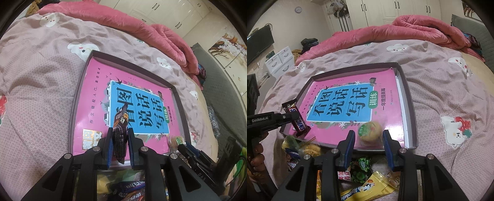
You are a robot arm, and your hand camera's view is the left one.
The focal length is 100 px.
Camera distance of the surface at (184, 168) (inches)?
Estimated at 1.9 in.
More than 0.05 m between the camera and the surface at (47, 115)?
yes
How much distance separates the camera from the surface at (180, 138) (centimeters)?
It's roughly 20.1 cm from the lens.
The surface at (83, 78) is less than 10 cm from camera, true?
no
